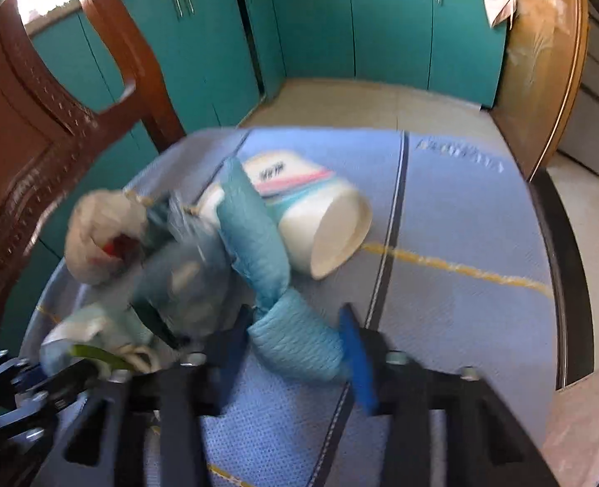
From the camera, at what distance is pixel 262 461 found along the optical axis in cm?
8.6

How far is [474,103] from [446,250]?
1506 mm

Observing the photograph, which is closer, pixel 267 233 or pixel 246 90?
pixel 267 233

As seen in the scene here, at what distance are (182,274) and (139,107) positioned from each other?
23.0 cm

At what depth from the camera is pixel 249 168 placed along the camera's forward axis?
153 millimetres

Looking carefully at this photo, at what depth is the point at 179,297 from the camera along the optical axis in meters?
0.10

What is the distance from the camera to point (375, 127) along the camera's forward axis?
3.181 ft

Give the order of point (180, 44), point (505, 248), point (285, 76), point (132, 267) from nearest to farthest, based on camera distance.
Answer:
point (505, 248)
point (132, 267)
point (180, 44)
point (285, 76)

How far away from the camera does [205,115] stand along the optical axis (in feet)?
2.58

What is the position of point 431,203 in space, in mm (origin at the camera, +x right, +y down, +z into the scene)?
(92, -28, 160)

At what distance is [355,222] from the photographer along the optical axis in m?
0.13

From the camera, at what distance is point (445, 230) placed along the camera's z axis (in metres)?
0.15

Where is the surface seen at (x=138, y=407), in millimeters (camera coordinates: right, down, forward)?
(-51, 52, 56)

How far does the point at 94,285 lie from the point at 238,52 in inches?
42.30

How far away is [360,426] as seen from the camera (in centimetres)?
9.2

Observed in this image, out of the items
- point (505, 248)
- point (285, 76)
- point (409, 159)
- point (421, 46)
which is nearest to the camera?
point (505, 248)

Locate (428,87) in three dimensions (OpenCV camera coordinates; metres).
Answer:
(0.714, -0.861, 1.086)

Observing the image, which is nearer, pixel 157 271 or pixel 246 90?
pixel 157 271

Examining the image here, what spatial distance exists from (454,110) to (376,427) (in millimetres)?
1468

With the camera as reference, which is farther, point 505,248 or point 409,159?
point 409,159

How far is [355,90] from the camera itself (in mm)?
1193

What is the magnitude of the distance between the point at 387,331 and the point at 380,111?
119.1cm

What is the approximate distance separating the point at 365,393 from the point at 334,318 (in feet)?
0.20
